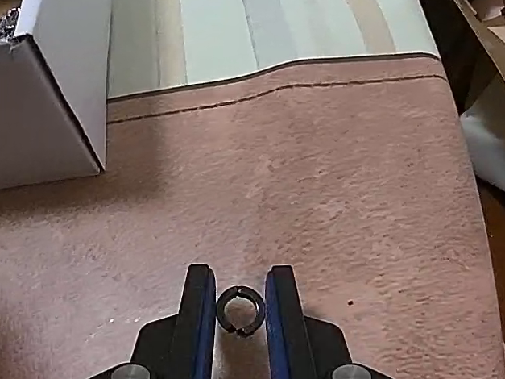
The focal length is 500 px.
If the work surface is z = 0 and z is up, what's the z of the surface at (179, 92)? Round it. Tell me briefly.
Relative to the work surface, the height of the surface at (179, 92) is 0 cm.
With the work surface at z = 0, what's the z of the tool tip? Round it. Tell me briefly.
The tool tip's height over the work surface is 2 cm.
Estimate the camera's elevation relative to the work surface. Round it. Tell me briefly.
The camera is 15 cm above the work surface.
